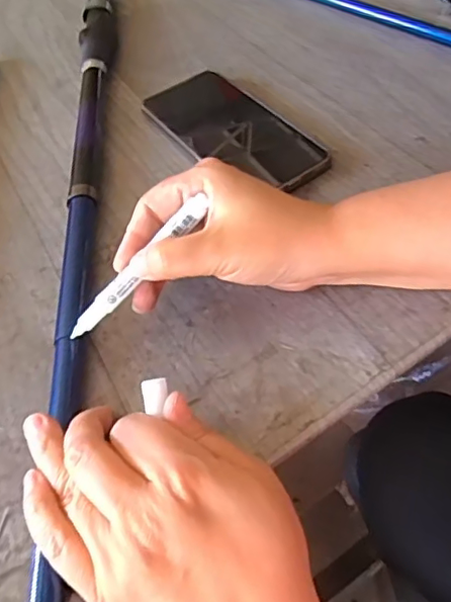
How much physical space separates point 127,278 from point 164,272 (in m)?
0.028

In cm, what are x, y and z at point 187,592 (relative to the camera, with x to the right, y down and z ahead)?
(-1.3, 10.9, 24.3)

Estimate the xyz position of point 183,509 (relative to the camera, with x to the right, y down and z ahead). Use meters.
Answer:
(-0.015, 0.079, 0.244)

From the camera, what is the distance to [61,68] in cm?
52.5

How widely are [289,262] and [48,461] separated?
0.472 ft

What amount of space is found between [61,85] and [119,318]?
28.0 cm

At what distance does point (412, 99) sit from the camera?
0.429 metres

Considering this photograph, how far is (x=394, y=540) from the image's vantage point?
1.569 feet

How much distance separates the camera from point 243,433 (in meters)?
0.293

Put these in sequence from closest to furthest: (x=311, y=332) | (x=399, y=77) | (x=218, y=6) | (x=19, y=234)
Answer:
(x=311, y=332)
(x=19, y=234)
(x=399, y=77)
(x=218, y=6)

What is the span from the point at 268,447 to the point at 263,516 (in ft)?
0.137

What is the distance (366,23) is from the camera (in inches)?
19.77

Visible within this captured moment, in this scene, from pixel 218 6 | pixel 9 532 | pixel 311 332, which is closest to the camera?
pixel 9 532

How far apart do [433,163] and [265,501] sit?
0.833ft

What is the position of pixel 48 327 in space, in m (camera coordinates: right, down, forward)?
(-0.103, 0.012, 0.351)

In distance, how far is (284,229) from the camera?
285mm

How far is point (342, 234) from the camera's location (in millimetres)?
288

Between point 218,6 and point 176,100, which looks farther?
point 218,6

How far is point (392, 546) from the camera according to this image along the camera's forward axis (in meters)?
0.480

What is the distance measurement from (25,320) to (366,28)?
0.397m

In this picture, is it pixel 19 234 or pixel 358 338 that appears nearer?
pixel 358 338

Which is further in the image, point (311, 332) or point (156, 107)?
point (156, 107)

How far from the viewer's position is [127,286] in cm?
30.9
